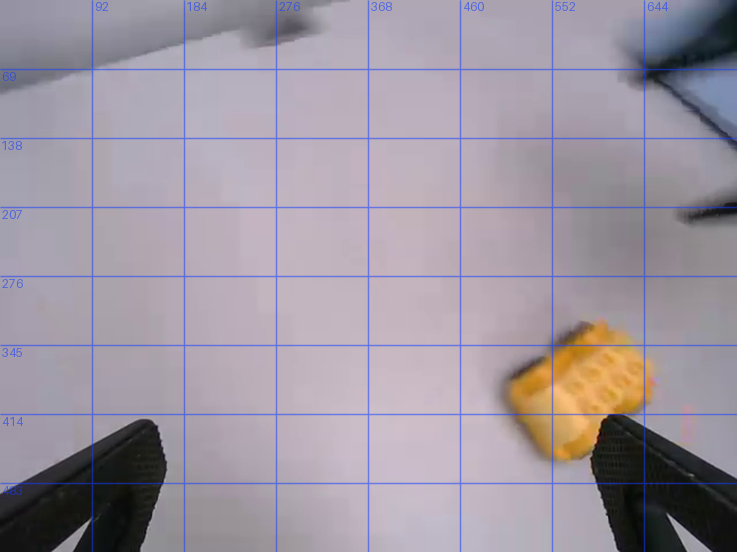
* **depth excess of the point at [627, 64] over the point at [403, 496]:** 24.4 centimeters
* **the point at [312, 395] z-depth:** 27.2 centimeters
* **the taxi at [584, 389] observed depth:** 27.3 centimeters
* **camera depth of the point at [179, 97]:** 34.3 centimeters
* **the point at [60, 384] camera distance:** 24.3 centimeters
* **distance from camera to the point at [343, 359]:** 28.6 centimeters
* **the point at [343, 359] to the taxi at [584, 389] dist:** 14.9 centimeters
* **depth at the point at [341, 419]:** 27.0 centimeters
